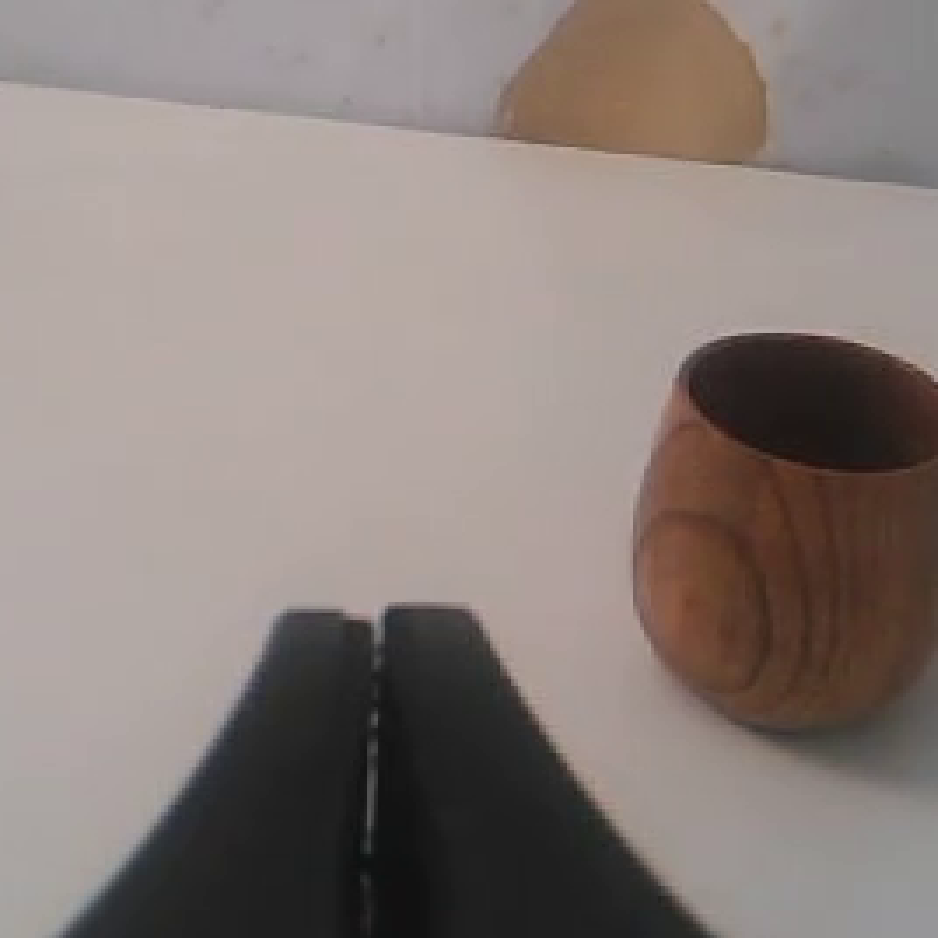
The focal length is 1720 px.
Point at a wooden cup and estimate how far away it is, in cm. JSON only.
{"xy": [806, 477], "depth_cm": 30.4}
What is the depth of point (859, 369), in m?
0.35
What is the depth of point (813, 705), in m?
0.32
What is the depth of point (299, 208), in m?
0.56
